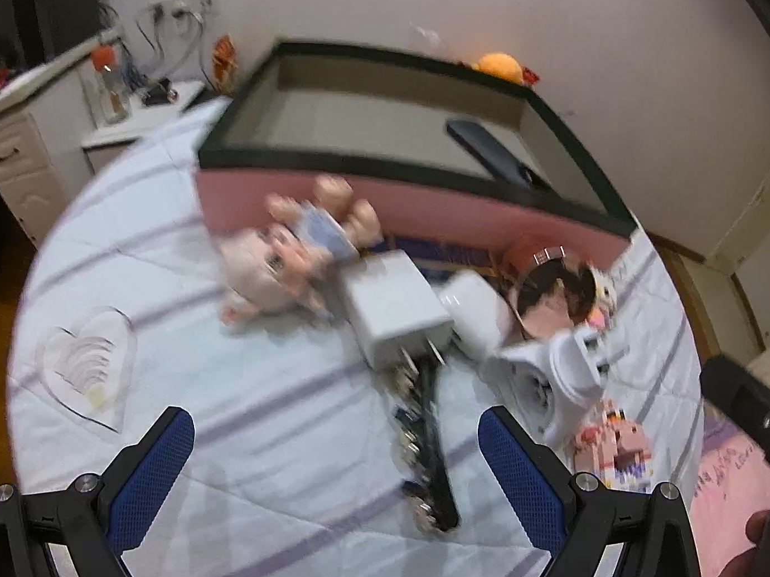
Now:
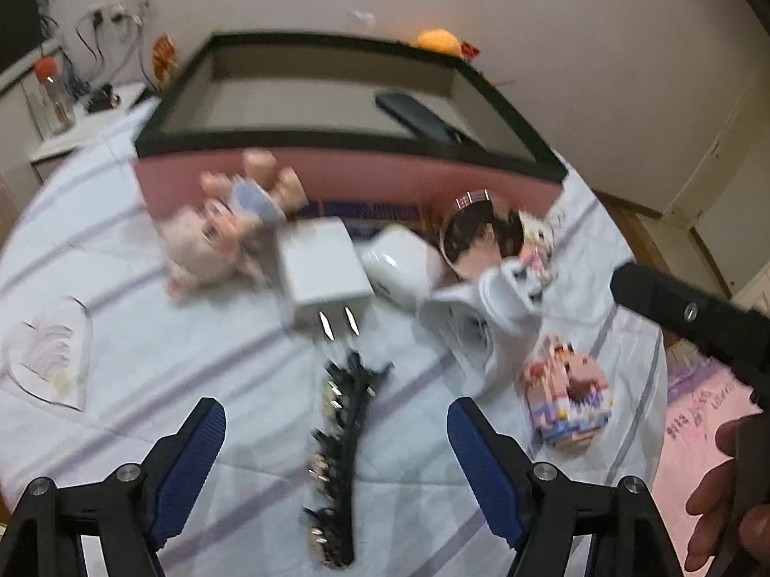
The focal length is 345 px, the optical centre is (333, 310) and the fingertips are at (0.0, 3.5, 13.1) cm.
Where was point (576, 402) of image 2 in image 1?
[620, 471]
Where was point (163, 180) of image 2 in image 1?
[225, 195]
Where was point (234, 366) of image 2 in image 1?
[288, 406]
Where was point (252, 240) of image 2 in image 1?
[319, 274]
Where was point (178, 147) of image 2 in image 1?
[243, 162]
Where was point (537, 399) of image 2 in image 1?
[584, 464]
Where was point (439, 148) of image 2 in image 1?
[515, 192]
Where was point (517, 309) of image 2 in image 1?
[585, 380]
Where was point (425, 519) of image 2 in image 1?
out of view
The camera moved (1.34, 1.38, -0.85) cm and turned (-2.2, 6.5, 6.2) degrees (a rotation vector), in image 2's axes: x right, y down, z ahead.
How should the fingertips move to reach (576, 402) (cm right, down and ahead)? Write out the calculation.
In image 1: (620, 471)
Lens distortion: too large to triangulate
Depth by eye ≈ 14.0 cm
Right of the camera ≈ 12.5 cm
Down from the camera ≈ 4.7 cm
Offset = (right, down, depth) - fingertips = (12.5, 4.7, 14.0) - (0.0, 3.5, 13.1) = (12.5, 1.2, 0.9) cm
If I closed now, would that point be between the fingertips? no
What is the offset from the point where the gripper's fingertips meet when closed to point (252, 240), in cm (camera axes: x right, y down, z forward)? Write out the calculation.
In image 1: (319, 274)
Lens distortion: too large to triangulate
Depth by eye ≈ 16.6 cm
Right of the camera ≈ -4.0 cm
Down from the camera ≈ -3.5 cm
Offset = (right, down, depth) - fingertips = (-4.0, -3.5, 16.6) - (0.0, 3.5, 13.1) = (-4.0, -7.0, 3.5) cm
If I closed now, would that point be between the fingertips? no
